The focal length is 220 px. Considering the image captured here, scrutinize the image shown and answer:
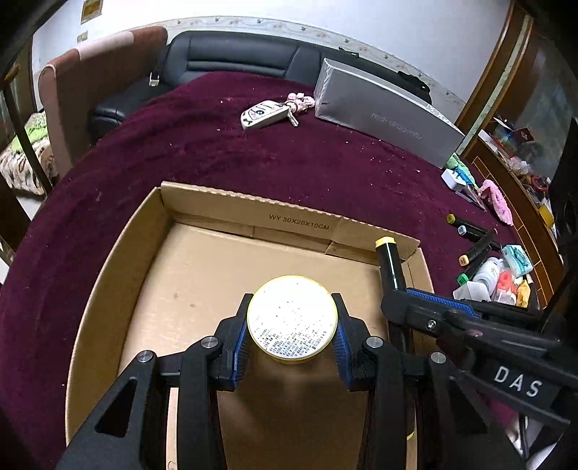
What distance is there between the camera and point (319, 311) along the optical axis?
0.090m

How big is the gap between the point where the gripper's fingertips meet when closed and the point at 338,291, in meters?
0.042

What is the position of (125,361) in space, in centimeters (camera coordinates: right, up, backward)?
(-9.6, -6.8, -8.9)

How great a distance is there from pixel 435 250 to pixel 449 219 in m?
0.086

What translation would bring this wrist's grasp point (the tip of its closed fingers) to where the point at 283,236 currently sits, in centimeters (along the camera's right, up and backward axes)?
(-0.4, 4.0, -2.7)

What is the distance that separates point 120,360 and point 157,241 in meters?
0.084

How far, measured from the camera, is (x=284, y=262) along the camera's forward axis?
157 mm

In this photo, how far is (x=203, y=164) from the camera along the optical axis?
0.643 feet

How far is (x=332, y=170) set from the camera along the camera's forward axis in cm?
24.2

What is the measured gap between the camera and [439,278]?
0.191 m

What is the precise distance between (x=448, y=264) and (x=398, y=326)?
0.151 metres

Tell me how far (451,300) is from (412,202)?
0.186 m

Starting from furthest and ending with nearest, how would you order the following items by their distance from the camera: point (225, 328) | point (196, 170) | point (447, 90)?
point (447, 90) > point (196, 170) > point (225, 328)

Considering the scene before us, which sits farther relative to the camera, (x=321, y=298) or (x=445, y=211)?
(x=445, y=211)

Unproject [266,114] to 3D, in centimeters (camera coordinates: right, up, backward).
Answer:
(-3.2, 17.4, -25.8)

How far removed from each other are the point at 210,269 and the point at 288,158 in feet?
0.510

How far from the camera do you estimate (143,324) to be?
0.106 m

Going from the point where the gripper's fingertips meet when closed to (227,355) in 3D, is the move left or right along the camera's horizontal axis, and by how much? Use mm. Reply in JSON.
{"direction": "left", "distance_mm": 22}

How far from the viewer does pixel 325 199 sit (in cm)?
21.0

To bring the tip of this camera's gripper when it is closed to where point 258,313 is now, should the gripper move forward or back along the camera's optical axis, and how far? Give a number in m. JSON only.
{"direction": "back", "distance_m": 0.043}

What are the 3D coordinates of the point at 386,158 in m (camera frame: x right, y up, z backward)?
(0.150, 0.133, -0.301)

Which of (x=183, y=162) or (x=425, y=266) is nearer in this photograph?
(x=425, y=266)

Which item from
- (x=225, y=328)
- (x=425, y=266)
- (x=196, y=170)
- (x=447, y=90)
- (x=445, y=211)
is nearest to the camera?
(x=225, y=328)

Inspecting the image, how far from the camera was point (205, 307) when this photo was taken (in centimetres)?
12.4

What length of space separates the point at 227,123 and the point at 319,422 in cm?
31.7

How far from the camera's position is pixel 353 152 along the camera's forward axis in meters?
0.282

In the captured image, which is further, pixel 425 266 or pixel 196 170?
pixel 196 170
